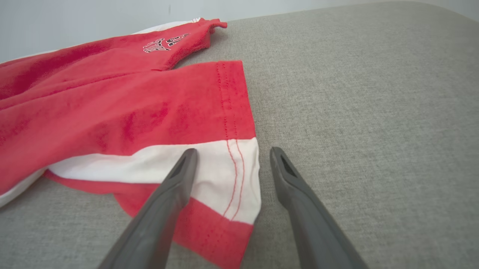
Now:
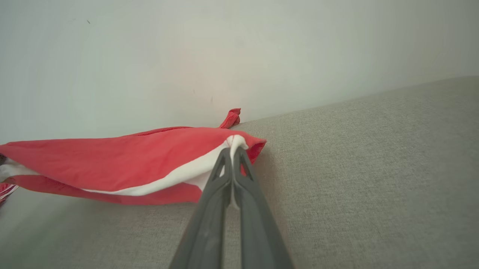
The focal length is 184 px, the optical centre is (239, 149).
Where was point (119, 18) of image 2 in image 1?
out of view
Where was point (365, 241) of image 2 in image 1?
[297, 71]
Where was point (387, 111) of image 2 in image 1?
[332, 9]
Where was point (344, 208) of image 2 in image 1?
[285, 57]
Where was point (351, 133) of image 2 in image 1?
[300, 20]
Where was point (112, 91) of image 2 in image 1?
out of view
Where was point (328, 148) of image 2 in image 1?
[279, 29]
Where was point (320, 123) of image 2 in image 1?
[275, 17]
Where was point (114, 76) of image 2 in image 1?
out of view
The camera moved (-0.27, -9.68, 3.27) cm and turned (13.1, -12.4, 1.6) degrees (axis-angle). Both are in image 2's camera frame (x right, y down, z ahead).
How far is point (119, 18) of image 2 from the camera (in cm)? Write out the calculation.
Same point in image 1: out of view, so can't triangulate
Estimated depth: about 36.5 cm
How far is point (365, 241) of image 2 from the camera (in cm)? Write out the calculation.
Same point in image 1: (297, 71)
Lens distortion: small
With the camera's turn undone = (297, 71) rotated by (-13.1, 12.4, -1.6) degrees = (337, 110)
Parallax in y = 110 - 241 = -131 px
Pixels from centre = 110 - 149 = -39 px
Depth = (focal length * move down - pixels from centre * move ahead) / parallax = (184 * (-9.68) - (-39) * 3.27) / (-131) = (-1781.12 - (-127.53)) / (-131) = -1653.59 / (-131) = 12.6 cm
